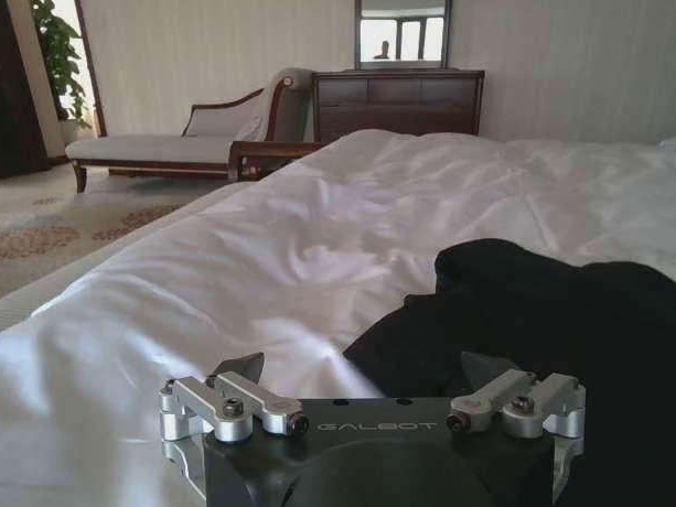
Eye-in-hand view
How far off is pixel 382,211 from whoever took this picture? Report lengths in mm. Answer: Roughly 670 millimeters
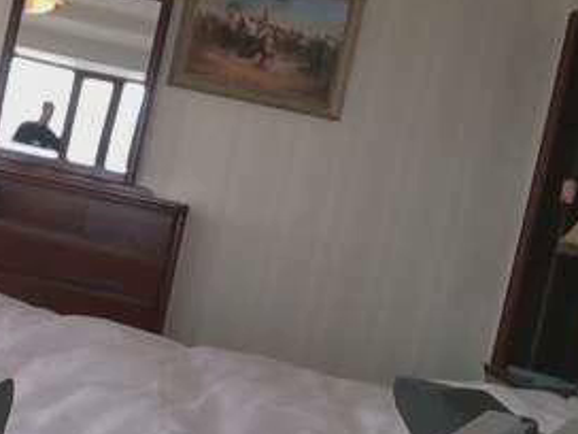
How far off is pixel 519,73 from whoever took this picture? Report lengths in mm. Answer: Roughly 3913 millimeters
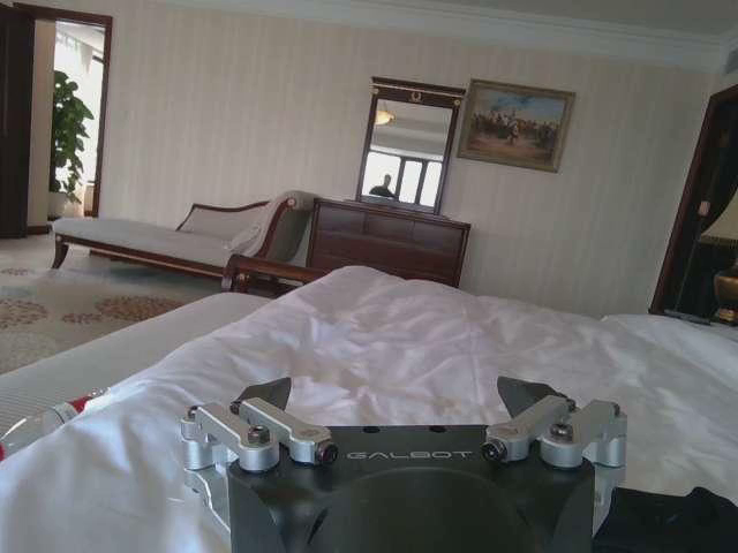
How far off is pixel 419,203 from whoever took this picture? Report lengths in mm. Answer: Roughly 3589 millimeters
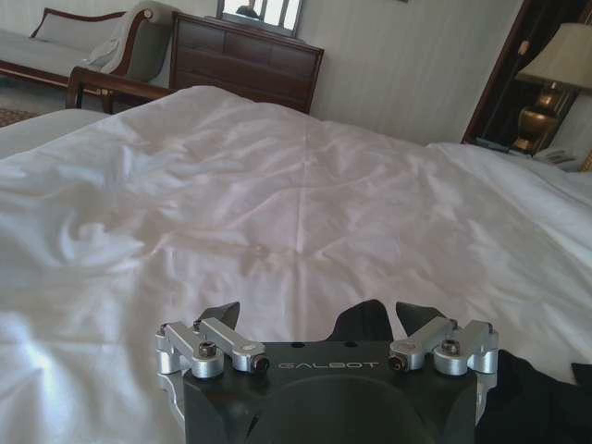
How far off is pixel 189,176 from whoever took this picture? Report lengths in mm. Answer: Roughly 677 millimeters
